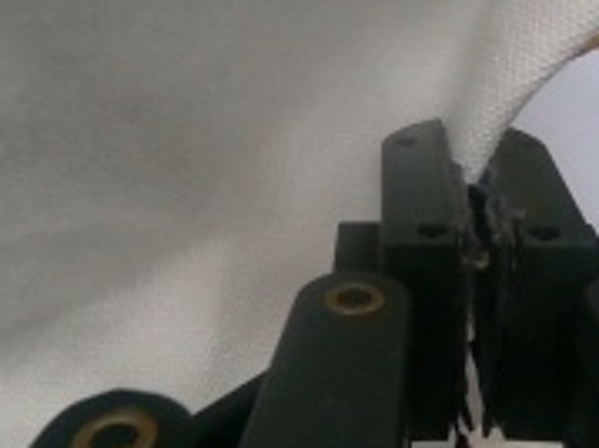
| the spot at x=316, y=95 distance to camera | 6 inches |
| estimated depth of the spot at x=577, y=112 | 12 inches |
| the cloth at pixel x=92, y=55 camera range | 7 inches |
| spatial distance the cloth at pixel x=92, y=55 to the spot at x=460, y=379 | 5 inches |
